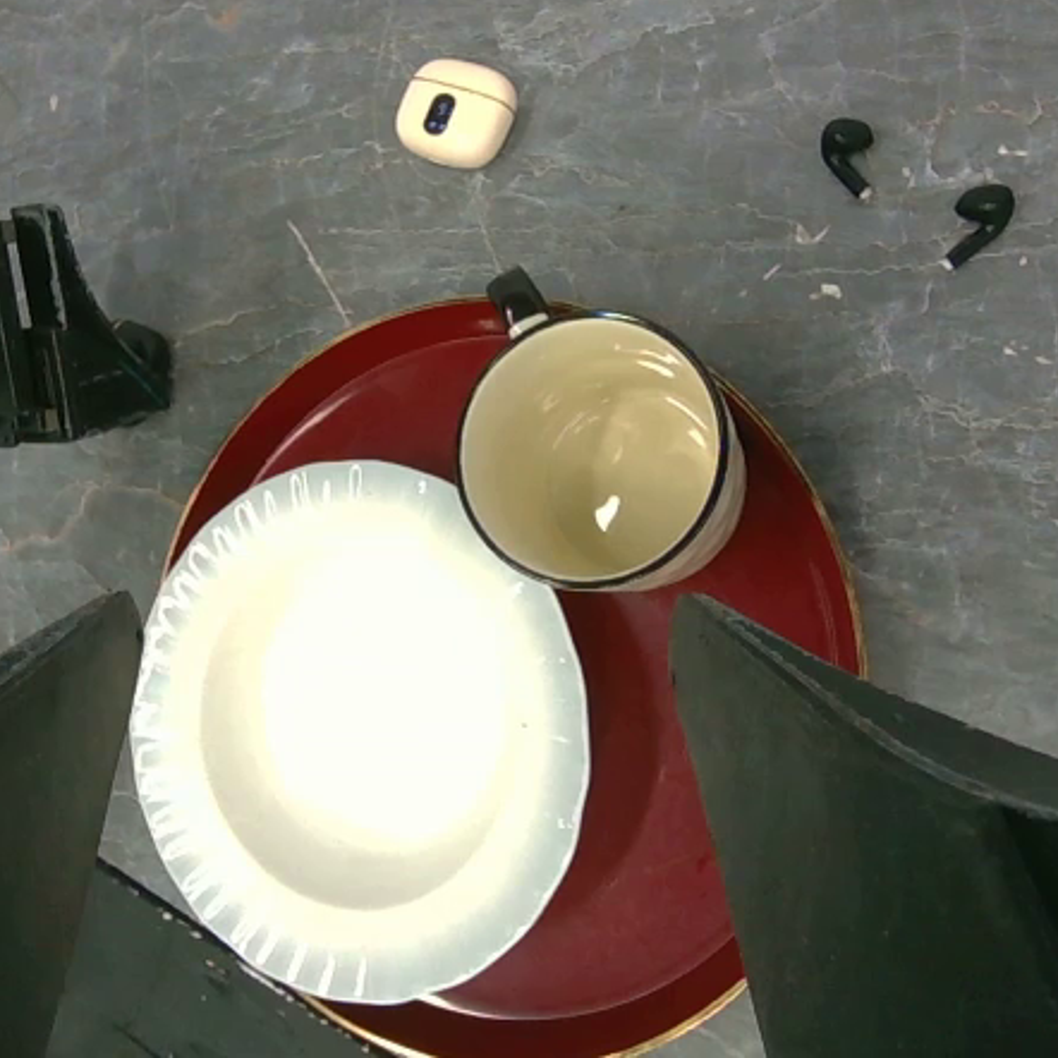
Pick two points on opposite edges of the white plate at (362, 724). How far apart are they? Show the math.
Real size ≈ 20.5 cm
Edges: (360, 463), (360, 1001)
Size in pixels = 1001 - 463 = 538 px
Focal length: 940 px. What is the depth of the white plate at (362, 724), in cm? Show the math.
Depth = focal length * real size / size in pixels = 940 * 20.5 / 538 = 35.8 cm
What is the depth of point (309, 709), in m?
0.408
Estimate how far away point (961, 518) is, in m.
0.326
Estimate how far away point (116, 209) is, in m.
0.521
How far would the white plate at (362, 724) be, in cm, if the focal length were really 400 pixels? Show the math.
Depth = focal length * real size / size in pixels = 400 * 20.5 / 538 = 15.2 cm
